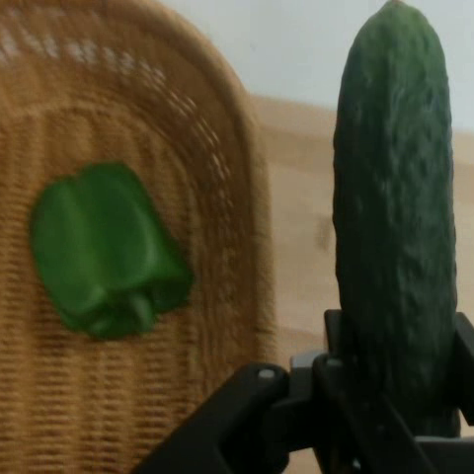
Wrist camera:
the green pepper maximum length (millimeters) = 88
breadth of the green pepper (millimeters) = 63
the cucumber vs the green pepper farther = green pepper
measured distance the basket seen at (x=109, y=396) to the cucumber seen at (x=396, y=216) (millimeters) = 235
